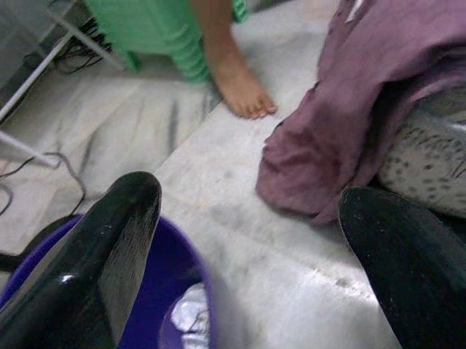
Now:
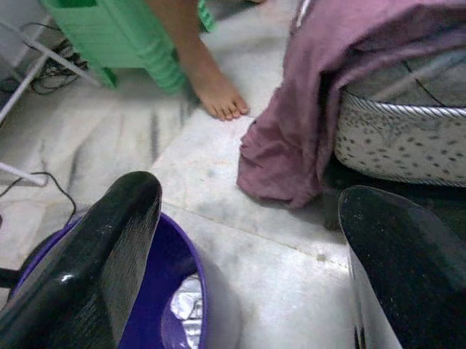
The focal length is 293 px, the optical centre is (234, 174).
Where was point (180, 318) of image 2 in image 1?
[180, 329]
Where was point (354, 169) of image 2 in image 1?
[399, 194]
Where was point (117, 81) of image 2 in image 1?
[141, 66]
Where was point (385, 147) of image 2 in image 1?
[449, 177]
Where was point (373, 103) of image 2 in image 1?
[449, 123]
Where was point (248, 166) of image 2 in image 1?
[270, 171]
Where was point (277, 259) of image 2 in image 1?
[292, 278]
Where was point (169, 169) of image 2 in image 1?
[185, 164]
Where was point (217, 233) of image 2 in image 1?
[229, 239]
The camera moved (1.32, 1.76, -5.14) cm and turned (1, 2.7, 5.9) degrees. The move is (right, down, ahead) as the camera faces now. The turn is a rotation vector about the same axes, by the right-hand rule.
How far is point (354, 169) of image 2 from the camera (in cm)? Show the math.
In image 1: (399, 194)
Lens distortion: small
With the camera's turn undone = (399, 194) rotated by (-1, -2.7, -5.9) degrees = (383, 183)
Shift in x = 383 - 354 = 29 px
Pixels from centre = 383 - 234 = 149 px
Depth = (focal length × move right - pixels from centre × move ahead) / shift = (293 × 1.32 - 149 × (-5.14)) / 29 = (386.76 - (-765.86)) / 29 = 1152.62 / 29 = 39.7 cm
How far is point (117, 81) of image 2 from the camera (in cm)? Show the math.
In image 1: (141, 66)
Lens distortion: small
With the camera's turn undone = (141, 66) rotated by (-1, -2.7, -5.9) degrees = (116, 81)
Shift in x = 116 - 117 = -1 px, too small to triangulate
Depth ≈ 105.9 cm
